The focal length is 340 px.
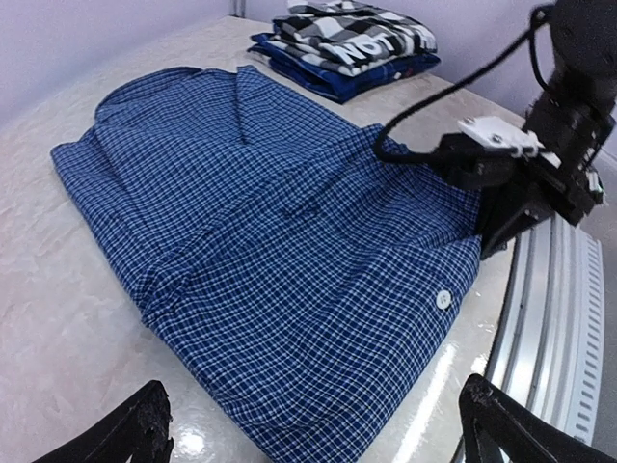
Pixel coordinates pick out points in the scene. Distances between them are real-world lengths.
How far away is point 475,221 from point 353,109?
25.8cm

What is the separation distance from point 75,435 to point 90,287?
0.401 feet

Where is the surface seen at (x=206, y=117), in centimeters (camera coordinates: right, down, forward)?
(-12.5, -14.0, 38.6)

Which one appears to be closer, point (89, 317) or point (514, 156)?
point (514, 156)

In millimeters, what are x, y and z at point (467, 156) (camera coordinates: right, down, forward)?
(88, -42, 173)

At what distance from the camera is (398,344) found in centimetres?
19.3

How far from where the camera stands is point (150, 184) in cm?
29.1

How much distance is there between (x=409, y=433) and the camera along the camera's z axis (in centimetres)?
20.0

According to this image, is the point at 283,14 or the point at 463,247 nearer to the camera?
the point at 463,247

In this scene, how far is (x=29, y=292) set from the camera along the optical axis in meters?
0.23

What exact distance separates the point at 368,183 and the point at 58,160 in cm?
34.0

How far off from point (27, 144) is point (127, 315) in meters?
0.34

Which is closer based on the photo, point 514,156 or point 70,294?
point 514,156

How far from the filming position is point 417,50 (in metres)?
0.50

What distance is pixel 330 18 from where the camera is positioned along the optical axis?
0.47 meters

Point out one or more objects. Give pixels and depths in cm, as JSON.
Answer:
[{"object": "white button", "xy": [443, 299], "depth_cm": 21.5}, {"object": "metal rail", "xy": [554, 318], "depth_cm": 26.1}]

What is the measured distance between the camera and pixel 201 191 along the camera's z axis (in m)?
0.29

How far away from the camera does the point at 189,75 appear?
420 millimetres
